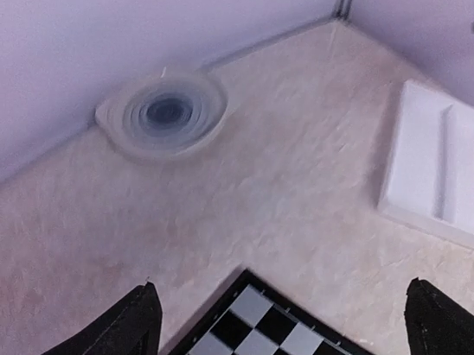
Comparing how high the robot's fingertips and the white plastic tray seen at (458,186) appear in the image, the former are lower.
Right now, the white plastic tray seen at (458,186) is 43 cm from the gripper tips.
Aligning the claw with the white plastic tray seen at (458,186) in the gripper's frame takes 28 cm right and 14 cm down.
